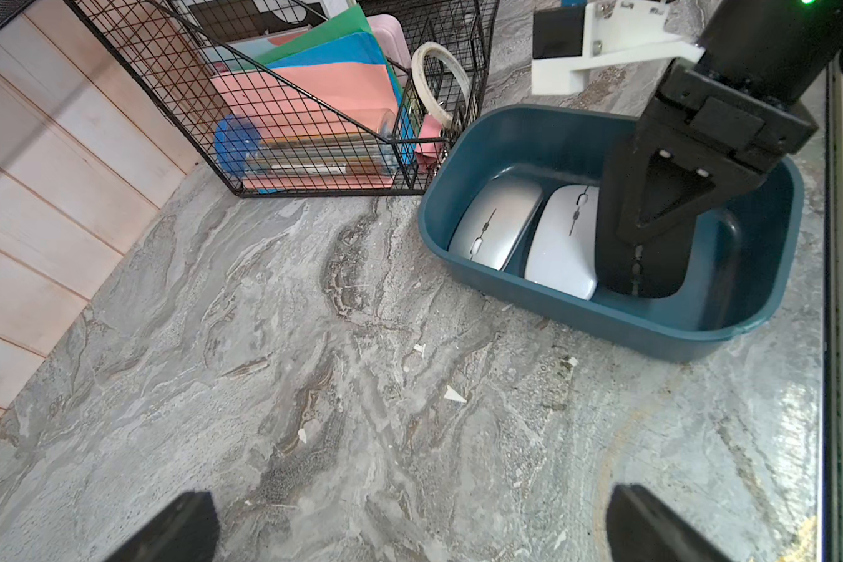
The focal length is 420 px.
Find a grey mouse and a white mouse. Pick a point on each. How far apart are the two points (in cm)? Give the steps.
Grey mouse: pixel (503, 208), depth ≈ 37.2 cm
White mouse: pixel (561, 265), depth ≈ 32.9 cm
Offset in the image plane ≈ 6.0 cm
Depth offset = 37.2 - 32.9 = 4.3 cm
Straight-line distance = √(offset in the image plane² + depth offset²) = √(6.0² + 4.3²) = 7.4 cm
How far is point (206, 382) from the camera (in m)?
0.404
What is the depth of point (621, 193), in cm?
27.4
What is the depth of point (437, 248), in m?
0.324
